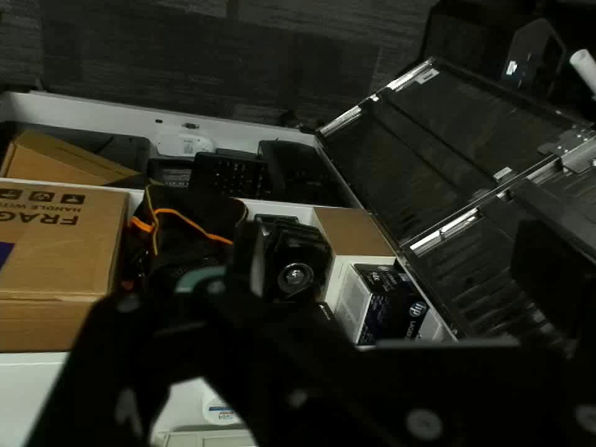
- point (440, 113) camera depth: 115 cm
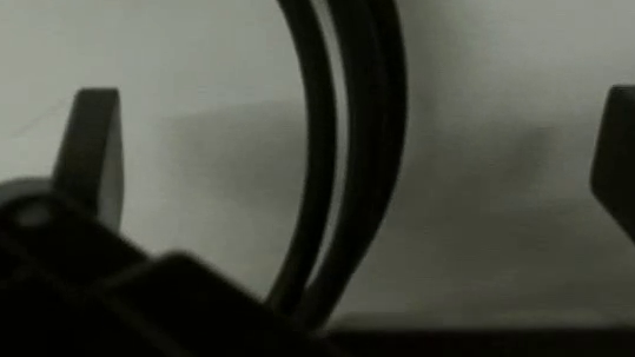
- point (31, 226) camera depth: 10 cm
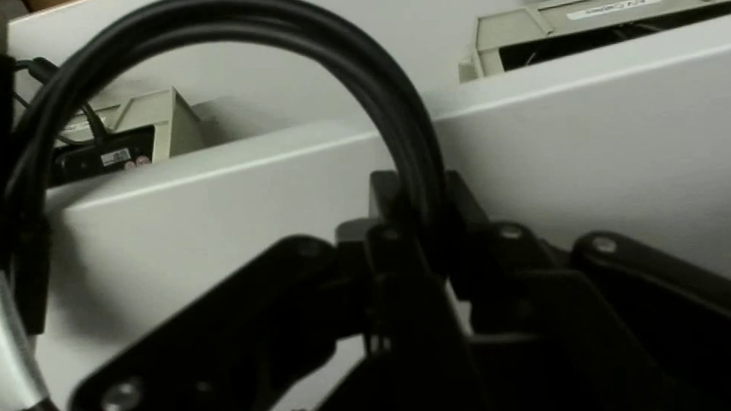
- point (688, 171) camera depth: 18 cm
